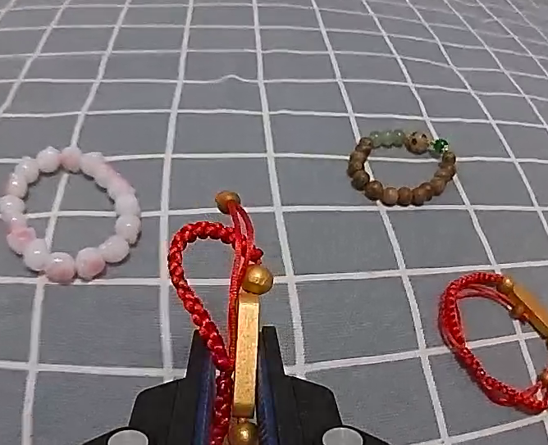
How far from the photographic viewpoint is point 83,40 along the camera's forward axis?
311mm

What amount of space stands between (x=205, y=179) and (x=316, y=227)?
5.6cm

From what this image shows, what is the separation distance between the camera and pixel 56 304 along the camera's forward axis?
179 mm

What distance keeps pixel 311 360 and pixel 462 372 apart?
62 mm

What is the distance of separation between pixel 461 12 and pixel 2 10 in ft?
1.36

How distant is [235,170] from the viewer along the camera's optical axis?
23.9 centimetres

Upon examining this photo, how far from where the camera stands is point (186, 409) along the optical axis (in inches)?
3.39

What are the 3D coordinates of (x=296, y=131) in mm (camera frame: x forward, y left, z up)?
(266, -12, 48)

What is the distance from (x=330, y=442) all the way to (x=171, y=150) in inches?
7.58

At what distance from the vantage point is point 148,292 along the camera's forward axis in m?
0.19

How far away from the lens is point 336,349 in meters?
0.18

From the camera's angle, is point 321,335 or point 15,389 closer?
point 15,389

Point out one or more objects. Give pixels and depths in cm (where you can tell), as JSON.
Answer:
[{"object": "pink bead bracelet", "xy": [70, 224]}, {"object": "gold bar", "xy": [246, 347], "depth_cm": 11.0}, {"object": "grey checked bed", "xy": [236, 19], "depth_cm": 35.2}, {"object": "brown wooden bead bracelet", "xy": [402, 168]}]

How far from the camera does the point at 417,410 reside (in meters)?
0.17

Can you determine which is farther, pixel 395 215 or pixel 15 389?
pixel 395 215

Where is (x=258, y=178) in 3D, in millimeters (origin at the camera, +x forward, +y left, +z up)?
(237, 7, 21)

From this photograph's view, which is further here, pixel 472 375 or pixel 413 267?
pixel 413 267

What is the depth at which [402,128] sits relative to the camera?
11.10 inches
